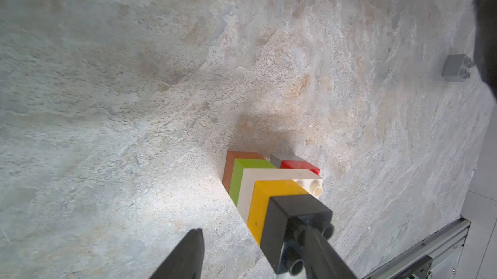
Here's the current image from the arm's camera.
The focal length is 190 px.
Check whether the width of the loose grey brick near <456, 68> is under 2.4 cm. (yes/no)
No
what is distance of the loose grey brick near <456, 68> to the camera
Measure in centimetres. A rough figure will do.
28
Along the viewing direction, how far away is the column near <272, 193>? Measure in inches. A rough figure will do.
4
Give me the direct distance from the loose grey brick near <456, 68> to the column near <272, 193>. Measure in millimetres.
354
